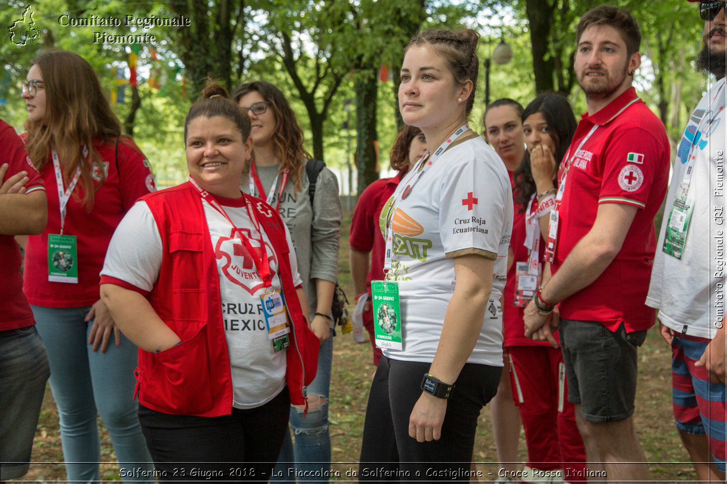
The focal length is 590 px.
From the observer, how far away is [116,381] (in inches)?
114

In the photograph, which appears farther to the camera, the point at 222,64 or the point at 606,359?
the point at 222,64

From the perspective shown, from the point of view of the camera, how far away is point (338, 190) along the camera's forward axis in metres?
3.44

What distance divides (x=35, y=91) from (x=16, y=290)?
112 centimetres

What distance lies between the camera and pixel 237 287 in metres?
2.31

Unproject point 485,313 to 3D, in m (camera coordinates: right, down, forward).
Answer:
(0.43, 0.25, 2.06)

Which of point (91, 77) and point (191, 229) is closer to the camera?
point (191, 229)

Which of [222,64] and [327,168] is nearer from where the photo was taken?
[327,168]

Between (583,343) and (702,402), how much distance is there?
515 millimetres

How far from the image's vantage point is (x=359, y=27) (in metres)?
10.7

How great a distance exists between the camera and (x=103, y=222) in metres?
3.06

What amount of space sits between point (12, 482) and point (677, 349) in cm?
404

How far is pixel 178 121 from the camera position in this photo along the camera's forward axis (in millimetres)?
19188

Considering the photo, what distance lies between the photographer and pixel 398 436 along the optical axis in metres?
2.13

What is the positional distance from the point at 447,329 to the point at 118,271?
4.05ft

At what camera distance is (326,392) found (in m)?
3.27

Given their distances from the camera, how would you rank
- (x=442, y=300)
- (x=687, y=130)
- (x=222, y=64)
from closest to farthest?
(x=442, y=300) < (x=687, y=130) < (x=222, y=64)

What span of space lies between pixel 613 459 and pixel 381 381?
122 centimetres

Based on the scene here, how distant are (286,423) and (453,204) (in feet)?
4.12

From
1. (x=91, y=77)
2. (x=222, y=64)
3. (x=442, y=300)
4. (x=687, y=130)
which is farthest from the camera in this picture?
(x=222, y=64)

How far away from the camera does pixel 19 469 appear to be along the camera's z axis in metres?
2.50

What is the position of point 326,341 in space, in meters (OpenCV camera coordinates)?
(-0.21, 0.57, 3.34)

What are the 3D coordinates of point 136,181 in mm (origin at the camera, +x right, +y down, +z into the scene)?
(-1211, -324, 3135)
